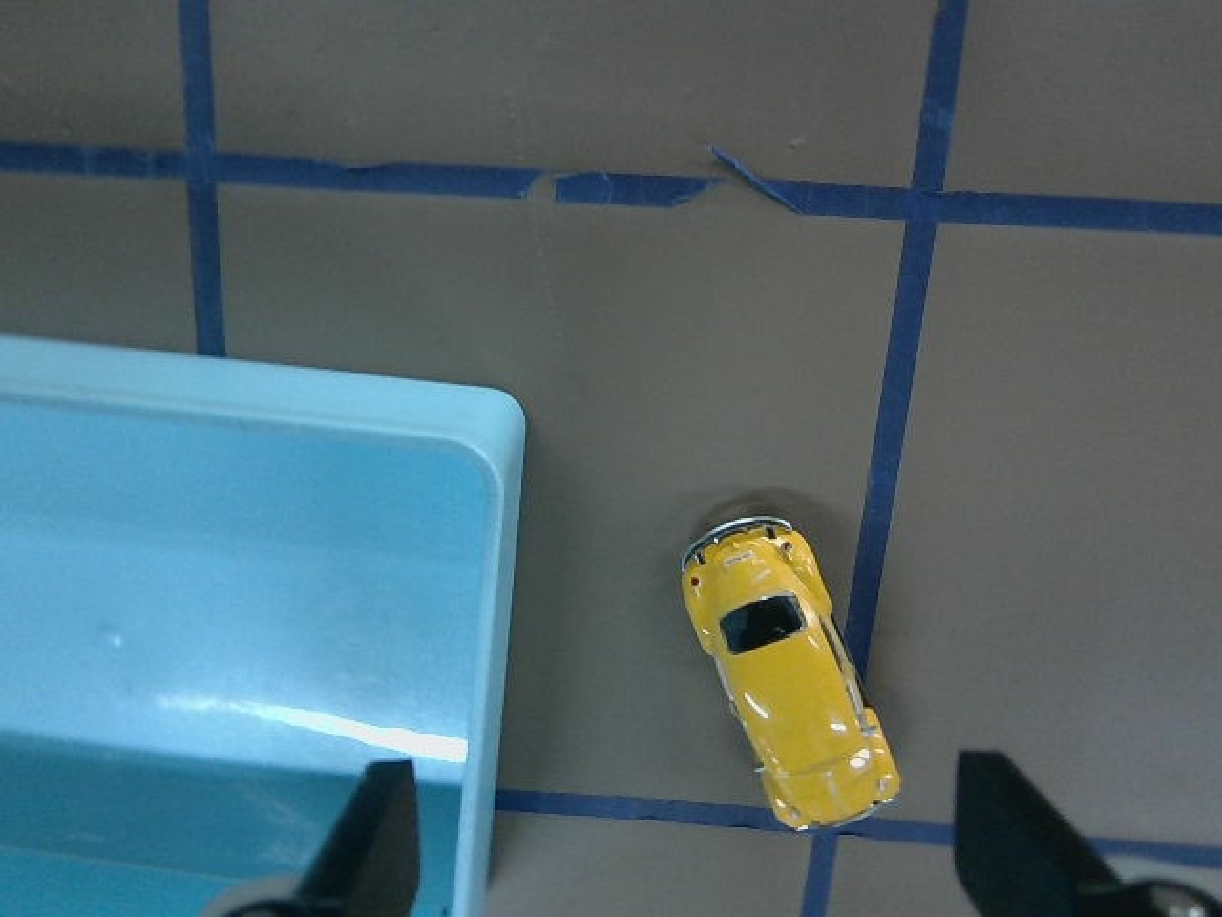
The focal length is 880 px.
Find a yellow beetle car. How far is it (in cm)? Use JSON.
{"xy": [757, 600], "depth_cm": 29.1}
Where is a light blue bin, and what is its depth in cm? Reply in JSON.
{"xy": [256, 558], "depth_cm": 32.8}
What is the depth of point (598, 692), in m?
0.337
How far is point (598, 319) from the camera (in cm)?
30.1
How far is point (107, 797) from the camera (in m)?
0.359
